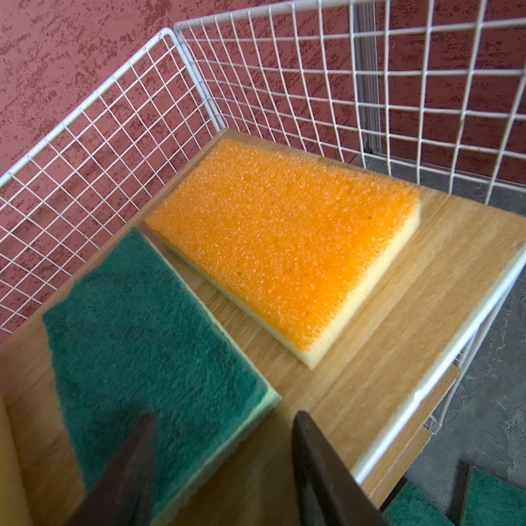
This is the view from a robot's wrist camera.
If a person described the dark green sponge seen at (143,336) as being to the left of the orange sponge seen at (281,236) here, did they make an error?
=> no
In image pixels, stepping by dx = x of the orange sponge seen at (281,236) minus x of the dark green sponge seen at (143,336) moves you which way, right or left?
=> right
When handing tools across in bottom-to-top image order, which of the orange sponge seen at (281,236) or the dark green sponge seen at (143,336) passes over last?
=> the orange sponge
